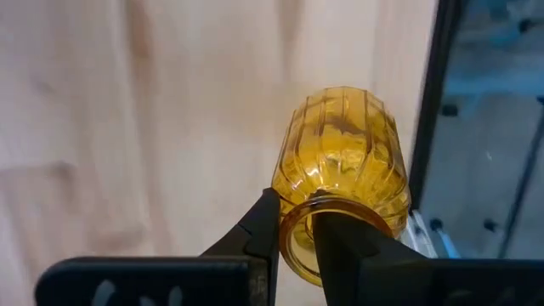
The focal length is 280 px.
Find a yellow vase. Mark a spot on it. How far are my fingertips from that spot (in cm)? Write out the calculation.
Where the fingertips would meet: pixel (299, 203), depth ≈ 11.0 cm
Yellow vase: pixel (338, 173), depth ≈ 9.6 cm
Ahead = object depth − fingertip depth = 9.6 − 11.0 = -1.4 cm
Right of the fingertips ≈ 1.3 cm
Down from the fingertips ≈ -1.3 cm
Distance = √(ahead² + right² + down²) = √((-1.4)² + 1.3² + (-1.3)²) = 2.3 cm
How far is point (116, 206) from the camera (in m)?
0.201
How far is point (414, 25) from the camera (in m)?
0.217
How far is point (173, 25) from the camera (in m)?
0.177
